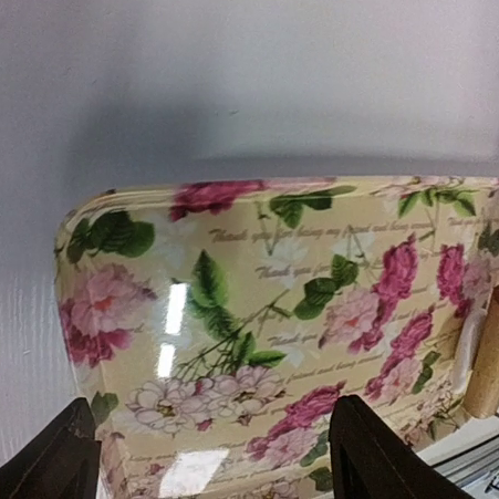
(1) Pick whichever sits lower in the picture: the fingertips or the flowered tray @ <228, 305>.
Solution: The fingertips.
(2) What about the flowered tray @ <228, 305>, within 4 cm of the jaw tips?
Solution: No.
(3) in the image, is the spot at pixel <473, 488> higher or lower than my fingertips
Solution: Lower.
